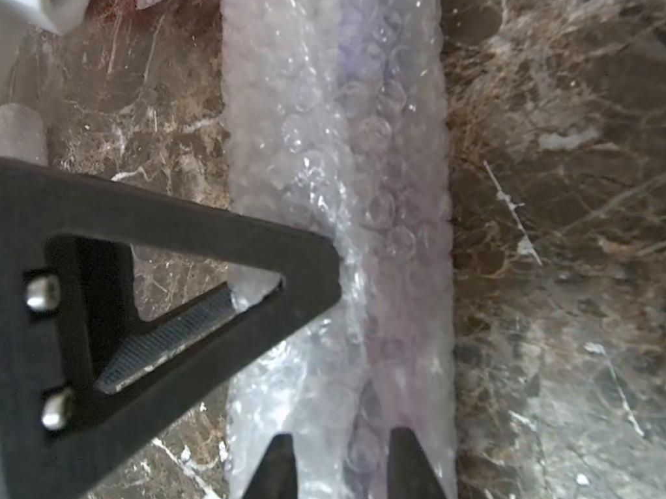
- lateral offset of the bubble wrap sheet located at (x=306, y=45) from the gripper fingers, in centimeters? Round it.
= left by 1
- the depth at the bubble wrap sheet located at (x=306, y=45), in centimeters? Round it.
= 12
- Along the gripper's own up/down axis, how far is the bubble wrap sheet located at (x=306, y=45) from the gripper's pointing line, in centimeters? Round it.
= up by 7
